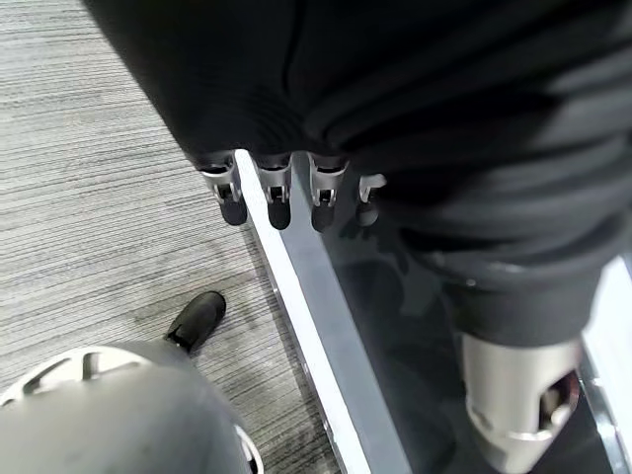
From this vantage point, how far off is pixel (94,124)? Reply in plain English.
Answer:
From where the picture was taken, pixel (94,124) is about 22.5in away.
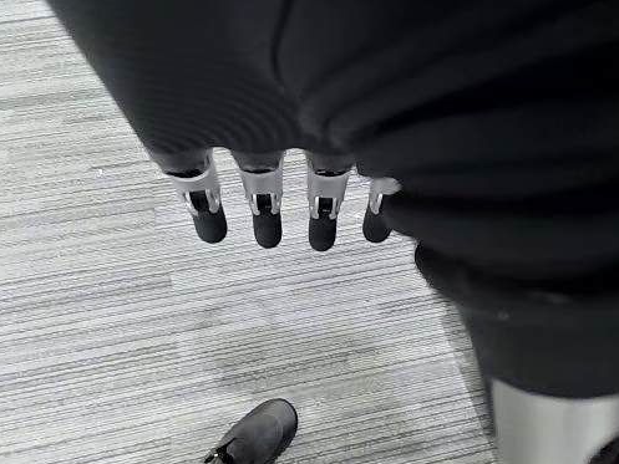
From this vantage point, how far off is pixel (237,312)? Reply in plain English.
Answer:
From where the picture was taken, pixel (237,312) is about 23.1in away.
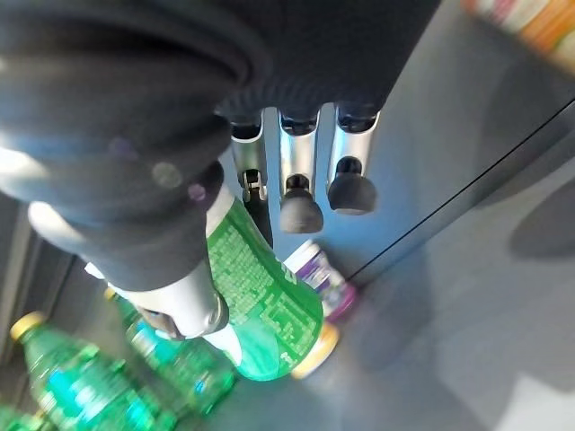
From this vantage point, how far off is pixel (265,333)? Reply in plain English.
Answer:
From where the picture was taken, pixel (265,333) is about 5.3in away.
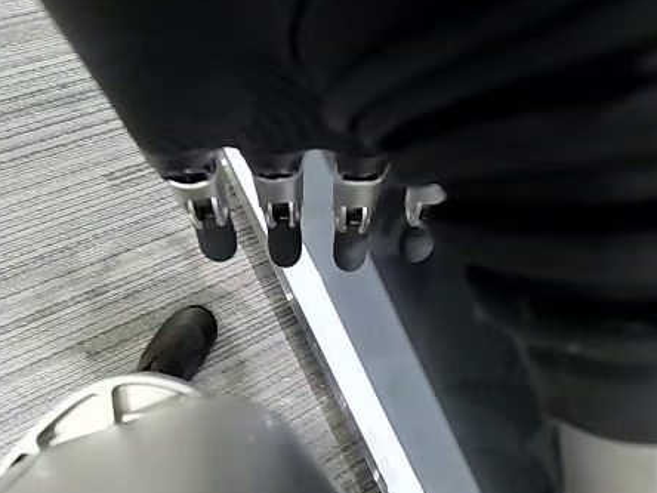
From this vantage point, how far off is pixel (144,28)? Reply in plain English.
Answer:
From where the picture was taken, pixel (144,28) is about 2.5in away.
